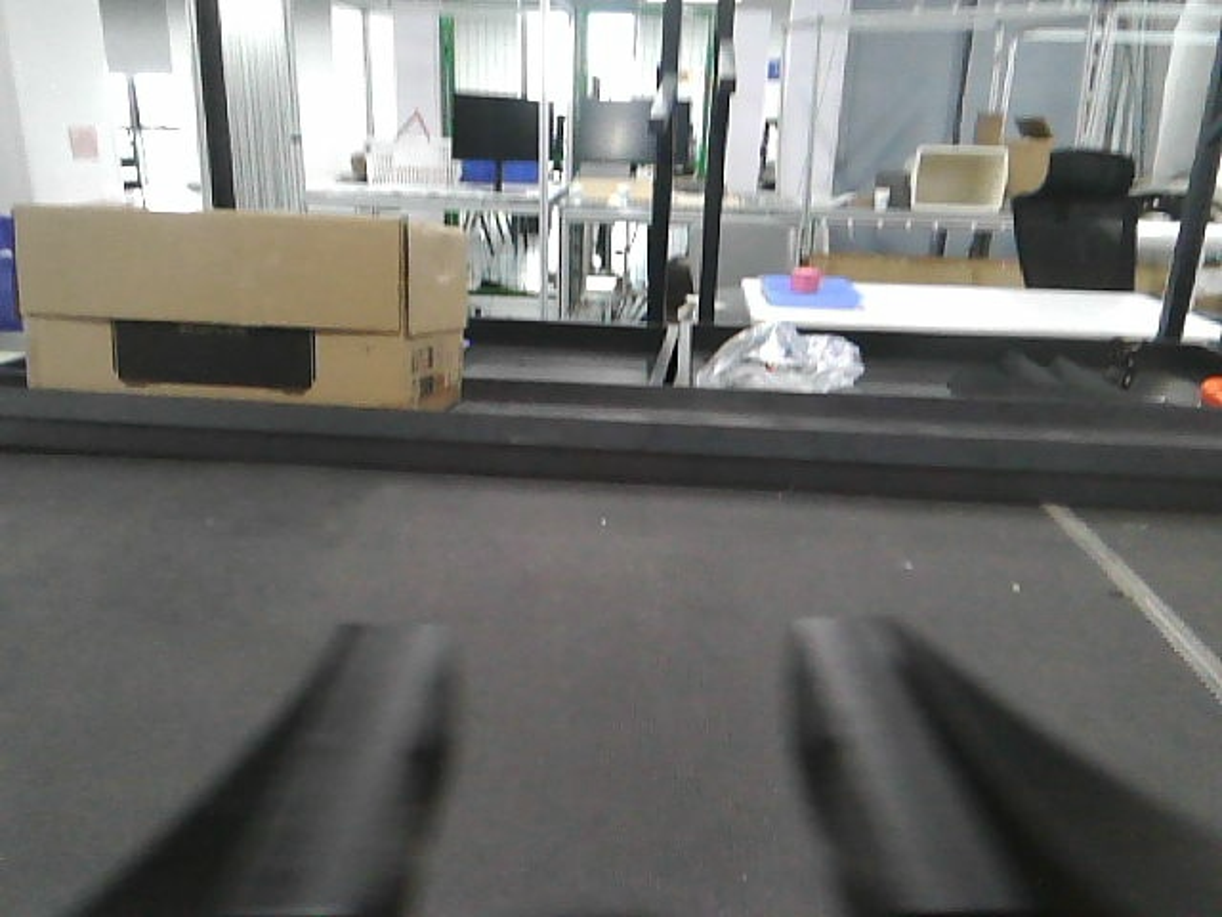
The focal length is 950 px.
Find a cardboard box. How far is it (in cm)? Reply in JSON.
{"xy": [239, 308], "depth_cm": 109.1}
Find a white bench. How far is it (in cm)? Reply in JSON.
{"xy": [993, 308], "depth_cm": 234.6}
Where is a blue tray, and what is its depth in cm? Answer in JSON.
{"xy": [835, 295], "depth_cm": 240.2}
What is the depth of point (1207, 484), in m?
1.028
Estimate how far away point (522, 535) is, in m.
0.952
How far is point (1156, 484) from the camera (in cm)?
103.4
